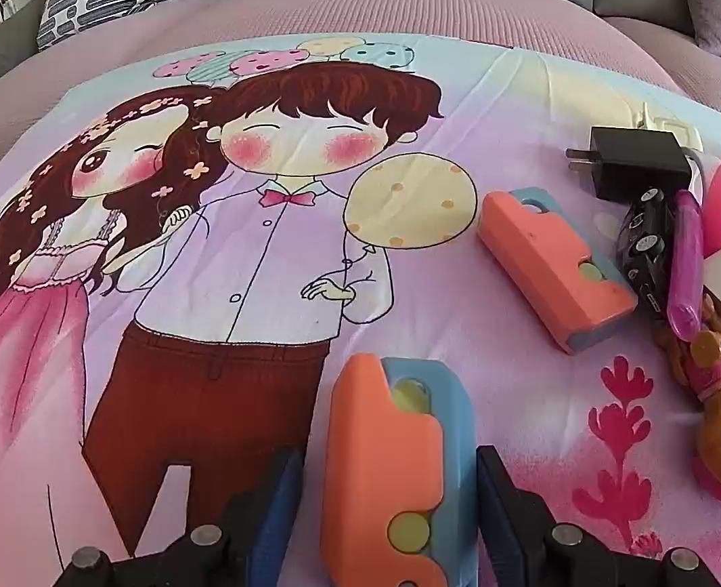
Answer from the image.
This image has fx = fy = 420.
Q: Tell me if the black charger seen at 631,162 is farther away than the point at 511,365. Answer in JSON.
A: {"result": true}
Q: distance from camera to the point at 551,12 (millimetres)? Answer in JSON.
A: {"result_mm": 454}
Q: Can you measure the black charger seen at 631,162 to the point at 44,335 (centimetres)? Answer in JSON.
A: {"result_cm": 28.5}
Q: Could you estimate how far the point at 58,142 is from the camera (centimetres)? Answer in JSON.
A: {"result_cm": 24.6}
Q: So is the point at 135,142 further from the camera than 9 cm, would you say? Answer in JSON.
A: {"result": true}
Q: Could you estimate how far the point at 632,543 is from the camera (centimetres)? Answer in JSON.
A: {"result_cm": 9.0}
